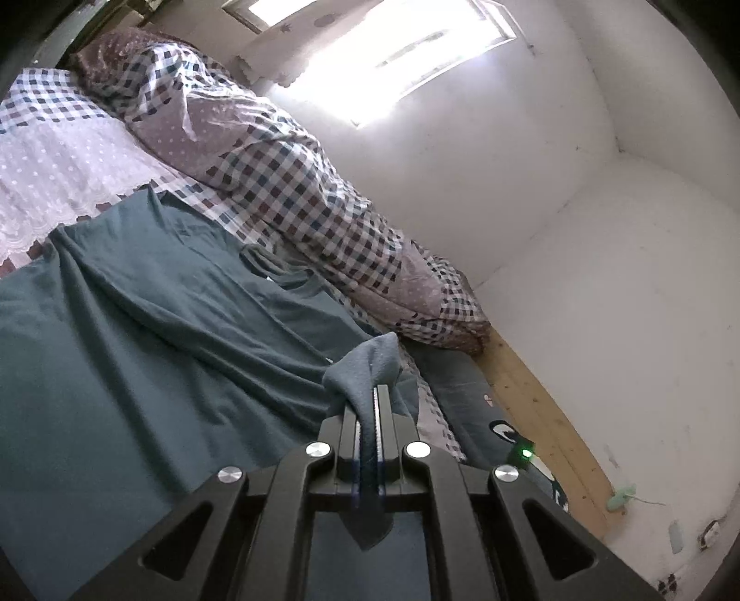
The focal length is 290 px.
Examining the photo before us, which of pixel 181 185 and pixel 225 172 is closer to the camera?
pixel 181 185

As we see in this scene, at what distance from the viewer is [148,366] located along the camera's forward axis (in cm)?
17.9

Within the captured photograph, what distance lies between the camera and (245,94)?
0.609 m

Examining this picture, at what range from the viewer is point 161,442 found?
141 millimetres

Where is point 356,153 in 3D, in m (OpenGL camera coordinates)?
(-0.035, 0.739, -1.101)

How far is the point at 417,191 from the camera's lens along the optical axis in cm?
126.4

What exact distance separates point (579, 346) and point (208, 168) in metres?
1.528

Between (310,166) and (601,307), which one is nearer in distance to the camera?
(310,166)

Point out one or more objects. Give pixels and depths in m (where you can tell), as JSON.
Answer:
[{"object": "rolled checked quilt", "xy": [287, 185], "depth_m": 0.644}, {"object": "window", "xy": [393, 46]}, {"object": "teal garment", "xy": [153, 324], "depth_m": 0.199}]

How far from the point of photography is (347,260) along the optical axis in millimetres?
818

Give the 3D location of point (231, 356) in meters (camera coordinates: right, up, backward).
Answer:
(-0.128, -0.034, -0.252)

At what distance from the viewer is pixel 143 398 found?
0.153 meters

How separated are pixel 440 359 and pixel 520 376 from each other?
0.411m

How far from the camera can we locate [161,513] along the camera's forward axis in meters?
0.105

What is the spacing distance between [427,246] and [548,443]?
1.122 meters

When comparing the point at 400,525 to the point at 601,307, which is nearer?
the point at 400,525

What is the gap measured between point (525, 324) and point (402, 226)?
81.0 centimetres

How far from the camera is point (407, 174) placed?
120.3 cm
